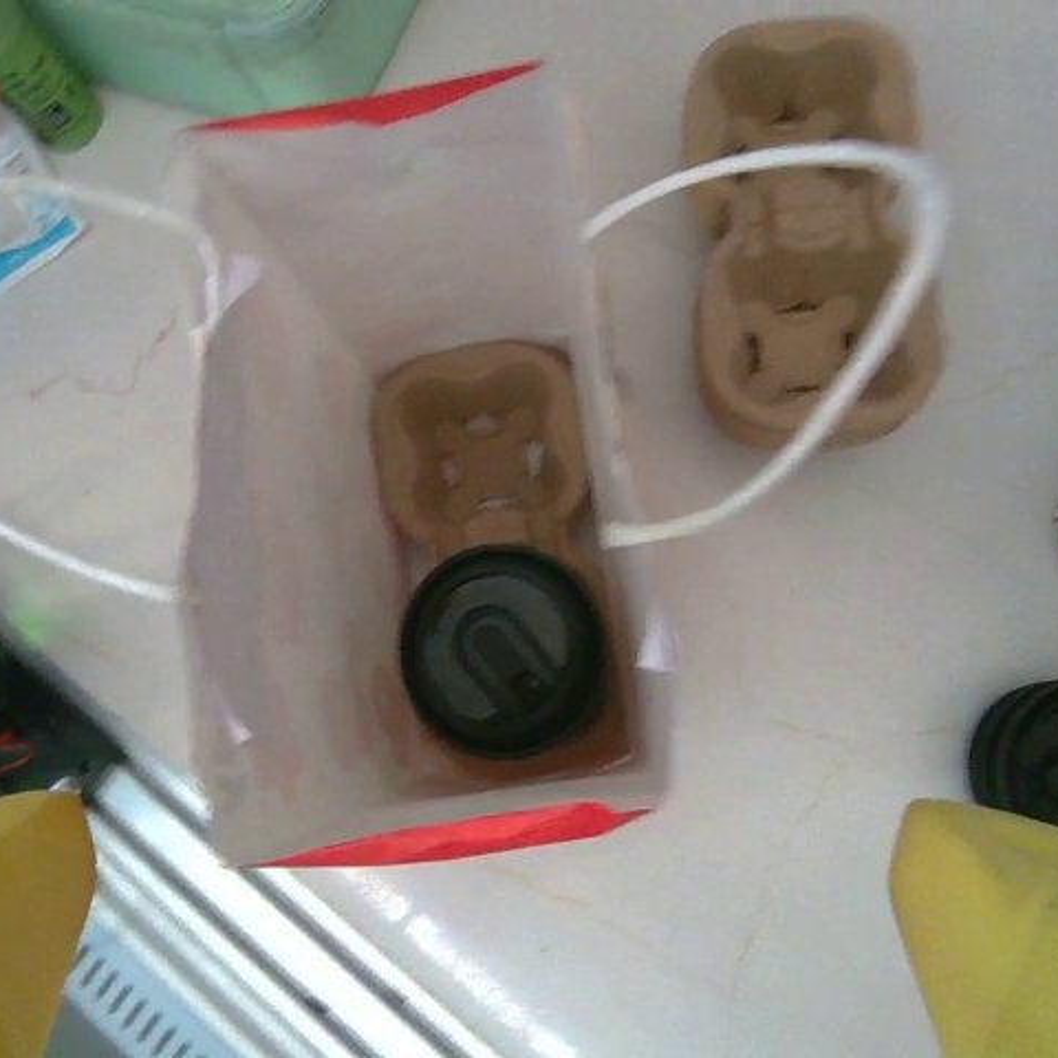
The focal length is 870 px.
Operator: gripper aperture needed for the takeout coffee @ x=503, y=655?
Robot: The span of the takeout coffee @ x=503, y=655 from edge to edge is 8.5 cm.
Operator: Estimate the camera's range to the bag @ x=309, y=329.
Robot: The bag @ x=309, y=329 has a depth from the camera of 36.8 cm.
Operator: Tell me which of the carrier @ x=483, y=441 and the takeout coffee @ x=503, y=655 is more distant from the lens.
Robot: In terms of distance to the camera, between the carrier @ x=483, y=441 and the takeout coffee @ x=503, y=655 the larger belongs to the carrier.
